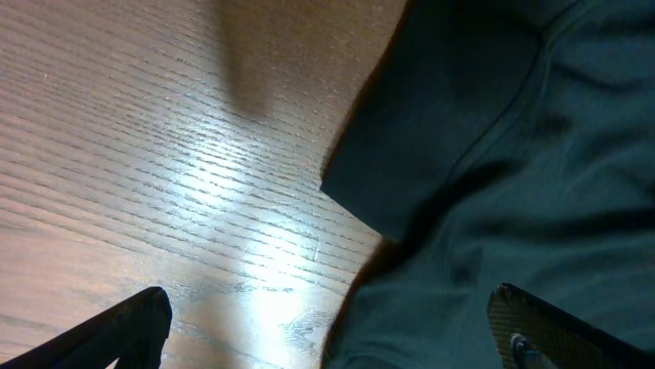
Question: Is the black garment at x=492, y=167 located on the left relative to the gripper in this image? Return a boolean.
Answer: False

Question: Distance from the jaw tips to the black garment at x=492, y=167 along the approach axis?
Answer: Approx. 10.2 centimetres

